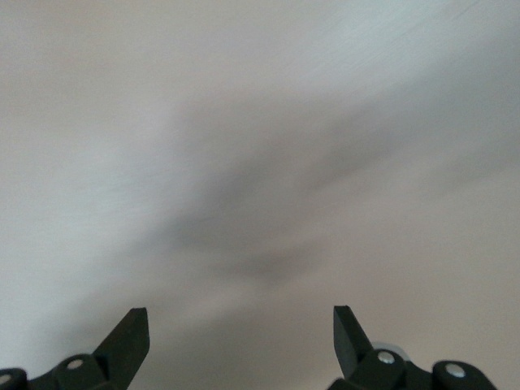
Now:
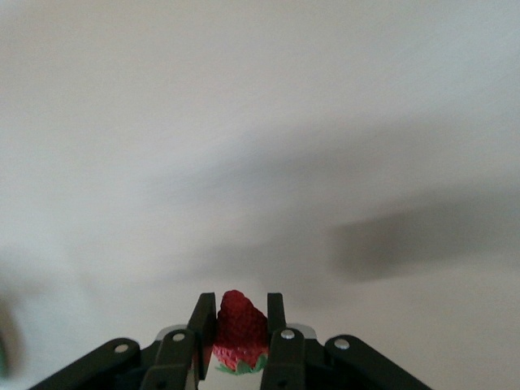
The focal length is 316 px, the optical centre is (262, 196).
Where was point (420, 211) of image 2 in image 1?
[240, 260]
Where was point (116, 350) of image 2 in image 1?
on the gripper
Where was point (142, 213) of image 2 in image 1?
[52, 298]
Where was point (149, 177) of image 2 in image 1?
[50, 271]
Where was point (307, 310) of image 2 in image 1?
[195, 337]
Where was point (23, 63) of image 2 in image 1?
out of view
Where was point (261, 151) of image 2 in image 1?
[130, 240]
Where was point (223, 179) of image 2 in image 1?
[109, 263]
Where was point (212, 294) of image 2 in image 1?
on the gripper
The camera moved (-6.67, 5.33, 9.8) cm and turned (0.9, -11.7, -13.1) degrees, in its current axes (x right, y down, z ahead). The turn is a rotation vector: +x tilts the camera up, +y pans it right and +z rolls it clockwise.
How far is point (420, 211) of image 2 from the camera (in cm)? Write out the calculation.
Same point in image 1: (240, 260)
Lens distortion: small
Without the rotation = (240, 260) rotated by (-0.9, 11.7, 13.1) degrees = (290, 266)
Disparity in x = 290 − 420 = -130 px
Pixels from centre = 290 − 262 = 28 px
Depth = (focal length × move right − pixels from centre × move ahead) / disparity = (316 × (-6.67) − 28 × 9.8) / (-130) = (-2107.72 − 274.4) / (-130) = -2382.12 / (-130) = 18.3 cm
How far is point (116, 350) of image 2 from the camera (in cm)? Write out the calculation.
Same point in image 1: it moves with the camera, so can't triangulate
Estimated depth ≈ 10.7 cm
